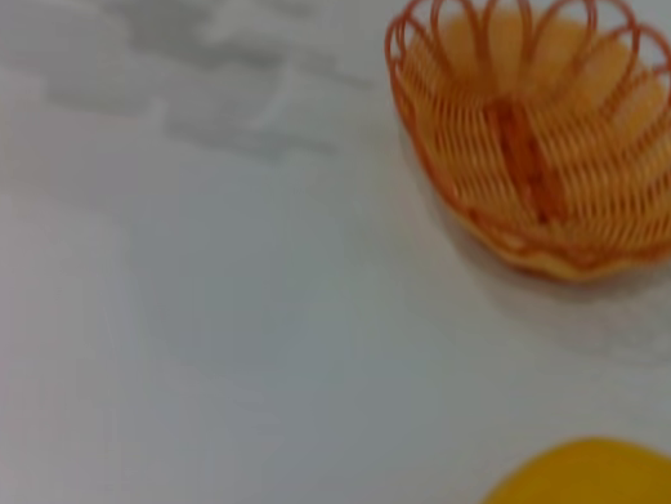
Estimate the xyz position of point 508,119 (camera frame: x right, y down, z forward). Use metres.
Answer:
(0.081, -0.062, 0.366)

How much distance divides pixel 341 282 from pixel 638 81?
0.167m

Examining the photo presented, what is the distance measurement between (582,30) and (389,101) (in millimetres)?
98

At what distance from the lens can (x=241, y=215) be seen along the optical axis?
33.3 centimetres

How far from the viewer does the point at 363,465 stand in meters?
0.259

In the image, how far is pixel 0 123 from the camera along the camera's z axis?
37.2 centimetres

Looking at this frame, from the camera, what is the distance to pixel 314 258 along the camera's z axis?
318 mm

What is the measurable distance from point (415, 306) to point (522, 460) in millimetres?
72

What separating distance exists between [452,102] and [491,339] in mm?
128

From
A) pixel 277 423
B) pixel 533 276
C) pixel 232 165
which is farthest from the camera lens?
pixel 232 165

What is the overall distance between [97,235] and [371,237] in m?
0.113

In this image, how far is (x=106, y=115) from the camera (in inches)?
14.80

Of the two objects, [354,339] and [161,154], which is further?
[161,154]

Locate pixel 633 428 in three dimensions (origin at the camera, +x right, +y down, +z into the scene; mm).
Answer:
(102, 61, 268)

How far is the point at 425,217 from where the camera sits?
0.333 metres

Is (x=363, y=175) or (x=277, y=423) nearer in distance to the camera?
(x=277, y=423)

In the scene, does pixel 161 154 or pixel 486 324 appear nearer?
pixel 486 324

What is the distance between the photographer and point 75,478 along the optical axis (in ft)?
0.841

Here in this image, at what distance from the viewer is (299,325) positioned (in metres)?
0.296

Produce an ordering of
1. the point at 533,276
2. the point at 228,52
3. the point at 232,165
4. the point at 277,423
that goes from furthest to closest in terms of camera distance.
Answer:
1. the point at 228,52
2. the point at 232,165
3. the point at 533,276
4. the point at 277,423

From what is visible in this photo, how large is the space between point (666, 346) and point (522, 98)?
0.464 ft

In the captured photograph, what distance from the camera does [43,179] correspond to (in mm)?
347

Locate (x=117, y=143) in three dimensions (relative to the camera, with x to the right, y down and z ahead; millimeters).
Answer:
(-100, -50, 363)
